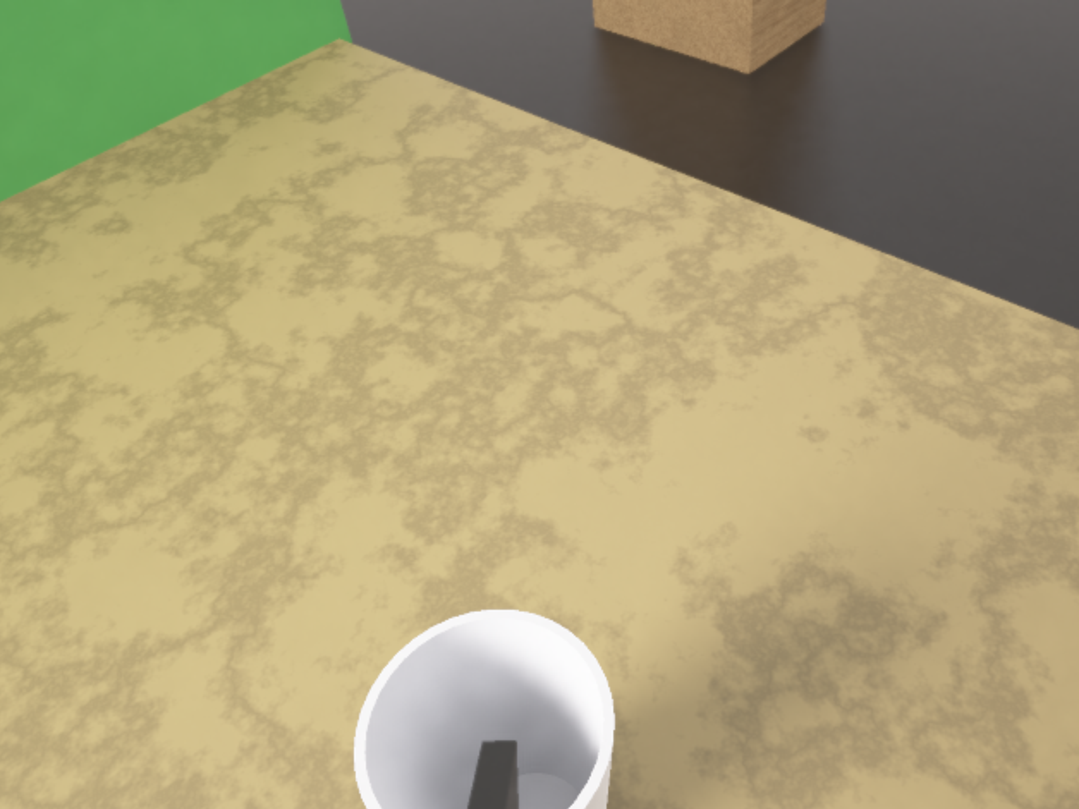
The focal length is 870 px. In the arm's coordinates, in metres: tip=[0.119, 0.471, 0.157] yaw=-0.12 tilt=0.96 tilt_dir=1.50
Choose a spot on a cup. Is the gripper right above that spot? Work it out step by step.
Cup: at (487, 699)
Spot straight below the gripper: below the image
Error right in the image: about -0.078 m
Error up in the image: about 0.084 m
Image right, in the arm's axes = (cos(yaw), sin(yaw)) = (cos(-0.12), sin(-0.12)) = (0.993, -0.120)
Image up, in the arm's axes = (-sin(yaw), cos(yaw)) = (0.120, 0.993)
Move = error right * image right + error up * image up = -0.078 * (0.993, -0.120) + 0.084 * (0.120, 0.993) = (-0.067, 0.093) m
New position = tip + move = (0.119, 0.471) + (-0.067, 0.093) = (0.052, 0.564) m
Distance to move = sqrt((-0.067)^2 + 0.093^2) = 0.115 m
Lined up (within 0.02 m)? 0.115 >= 0.02, so no
